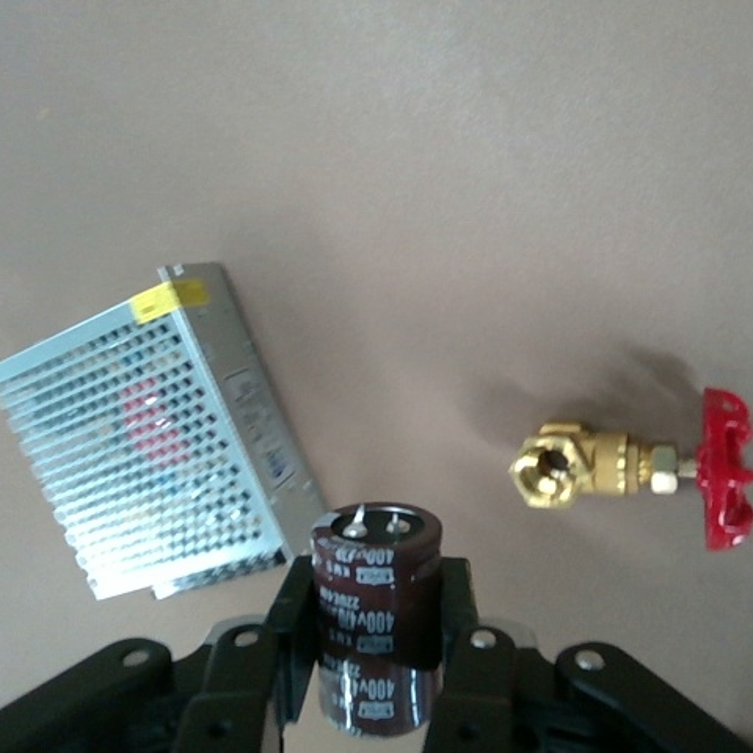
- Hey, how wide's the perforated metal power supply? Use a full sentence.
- The width across the perforated metal power supply works out to 10.6 centimeters.
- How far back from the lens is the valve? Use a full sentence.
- In camera coordinates, the valve has a depth of 21.2 centimeters.
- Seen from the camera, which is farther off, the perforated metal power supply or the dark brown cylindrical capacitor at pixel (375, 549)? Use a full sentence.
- Of the perforated metal power supply and the dark brown cylindrical capacitor at pixel (375, 549), the one sitting further away is the perforated metal power supply.
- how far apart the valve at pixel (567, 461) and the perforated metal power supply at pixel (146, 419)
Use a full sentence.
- The straight-line distance between the valve at pixel (567, 461) and the perforated metal power supply at pixel (146, 419) is 16.0 centimeters.
